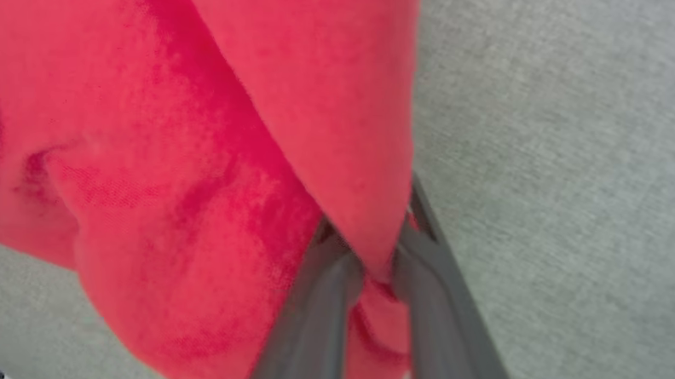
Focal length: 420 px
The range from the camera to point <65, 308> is 176 mm.
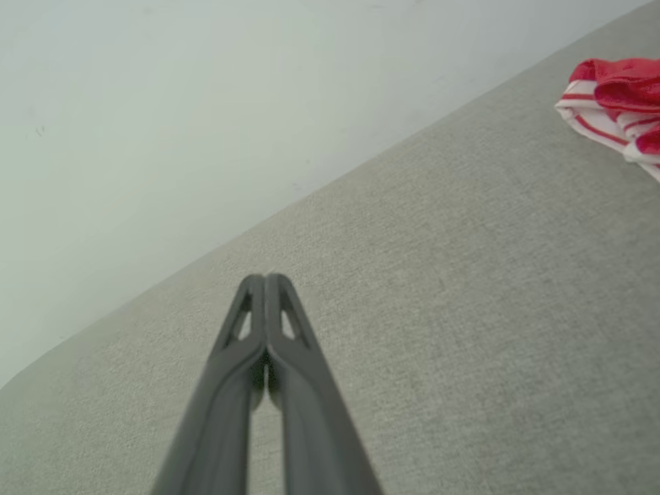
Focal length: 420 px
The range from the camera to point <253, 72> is 576 mm.
